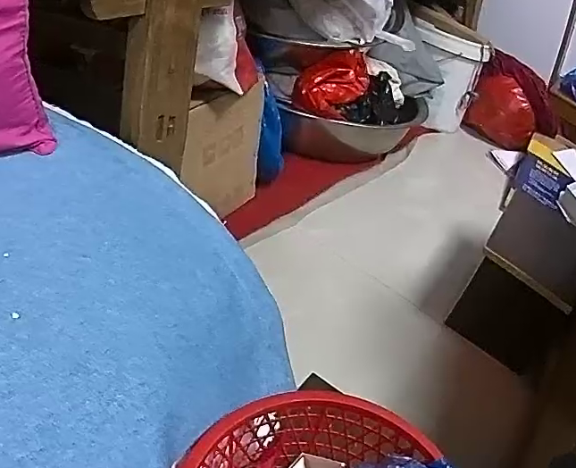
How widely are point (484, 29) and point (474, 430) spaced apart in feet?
5.950

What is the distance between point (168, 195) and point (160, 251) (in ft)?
0.261

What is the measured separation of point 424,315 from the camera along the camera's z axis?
111.3 centimetres

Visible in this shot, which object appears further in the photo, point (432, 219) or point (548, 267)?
point (432, 219)

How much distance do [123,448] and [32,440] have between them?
6.2cm

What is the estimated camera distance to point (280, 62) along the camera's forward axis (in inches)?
54.45

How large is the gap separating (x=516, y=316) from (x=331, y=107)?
660mm

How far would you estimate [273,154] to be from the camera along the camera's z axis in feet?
4.191

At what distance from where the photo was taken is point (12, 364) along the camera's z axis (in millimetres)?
317

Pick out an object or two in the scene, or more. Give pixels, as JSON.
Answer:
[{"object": "red mesh basket", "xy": [214, 447]}]

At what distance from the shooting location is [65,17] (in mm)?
739

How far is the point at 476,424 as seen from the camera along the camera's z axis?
36.07 inches

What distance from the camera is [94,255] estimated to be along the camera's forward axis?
1.359ft

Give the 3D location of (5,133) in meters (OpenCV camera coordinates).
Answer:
(-0.263, -0.108, 0.476)

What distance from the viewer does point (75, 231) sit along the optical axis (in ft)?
1.407

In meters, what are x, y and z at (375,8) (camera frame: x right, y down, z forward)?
(0.235, -0.531, 1.216)

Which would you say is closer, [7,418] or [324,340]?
[7,418]

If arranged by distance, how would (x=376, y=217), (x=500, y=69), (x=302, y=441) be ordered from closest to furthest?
(x=302, y=441), (x=376, y=217), (x=500, y=69)
